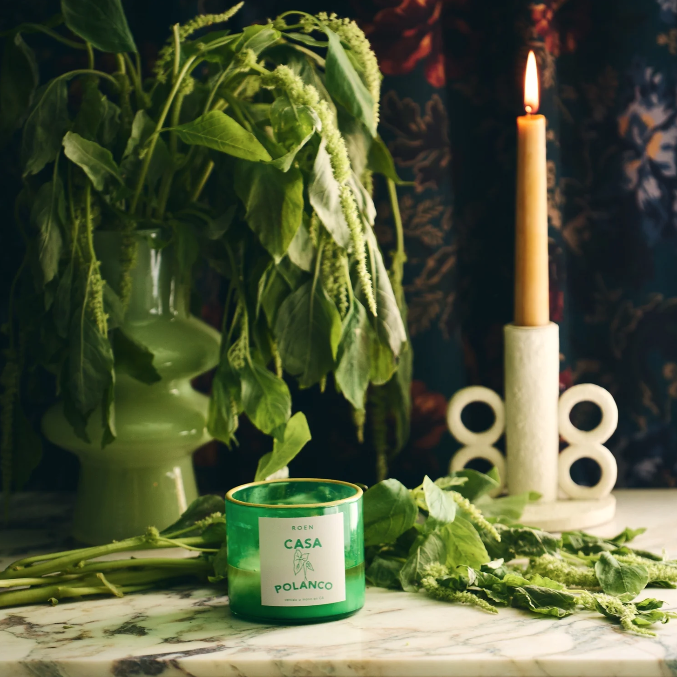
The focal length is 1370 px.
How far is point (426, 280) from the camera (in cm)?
110.4
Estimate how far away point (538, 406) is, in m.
0.998
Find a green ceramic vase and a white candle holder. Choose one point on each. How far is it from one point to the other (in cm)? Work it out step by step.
Green ceramic vase: at (143, 408), depth ~ 95.8 cm
White candle holder: at (540, 434), depth ~ 100.0 cm
Offset in the image plane ~ 28.4 cm
Depth offset = 100.0 - 95.8 = 4.2 cm
Distance = sqrt(offset in the image plane**2 + depth offset**2) = sqrt(28.4**2 + 4.2**2) = 28.7 cm
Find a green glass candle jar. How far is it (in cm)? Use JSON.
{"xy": [296, 550], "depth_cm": 80.8}
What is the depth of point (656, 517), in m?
1.033
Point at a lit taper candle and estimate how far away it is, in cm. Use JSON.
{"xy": [531, 210], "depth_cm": 98.9}
